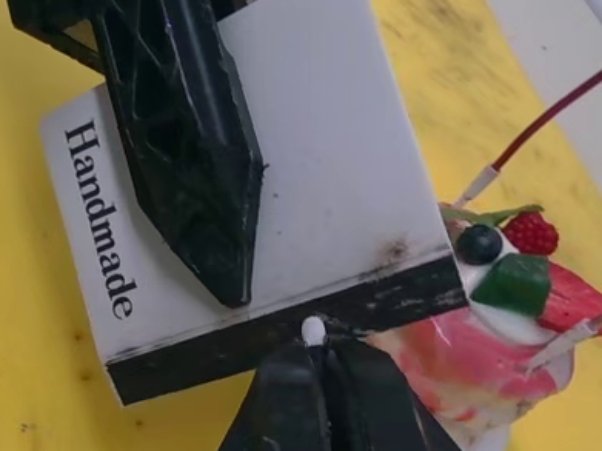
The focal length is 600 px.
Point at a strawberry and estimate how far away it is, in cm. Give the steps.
Pixel: (530, 233)
Edges: (514, 216), (551, 253)
Size in pixels = sqrt((551 - 514)^2 + (253 - 216)^2) = 52 px
True size ≈ 1.8 cm
Distance = focal length * true size / size in pixels = 600 * 1.8 / 52 = 20.8 cm
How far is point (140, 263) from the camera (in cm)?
13.8
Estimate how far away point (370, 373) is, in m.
0.081
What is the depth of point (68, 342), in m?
0.207
